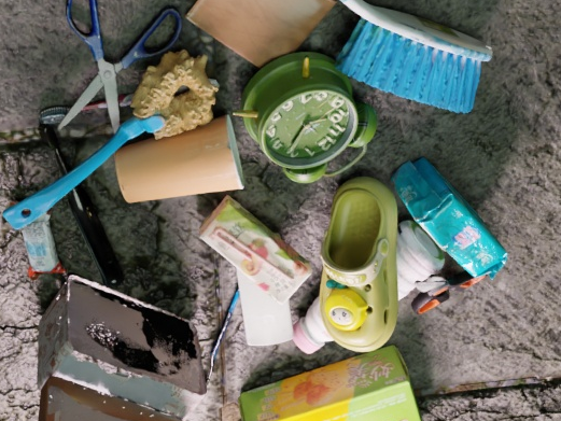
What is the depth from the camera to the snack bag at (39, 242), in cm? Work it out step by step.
Opposite edges: (44, 214), (60, 274)
Real size across the line of sight ≈ 6.9 cm
Size in the image = √((60 − 44)² + (274 − 214)²) = 62 px
Focal length ≈ 990 px
Distance from the camera = focal length × real size ÷ size in the image = 990 × 6.9 ÷ 62 = 110.2 cm
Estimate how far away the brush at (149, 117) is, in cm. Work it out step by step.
Opposite edges: (3, 212), (217, 90)
Real size across the line of sight ≈ 24.2 cm
Size in the image = √((217 − 3)² + (212 − 90)²) = 246 px
Distance from the camera = focal length × real size ÷ size in the image = 990 × 24.2 ÷ 246 = 97.4 cm
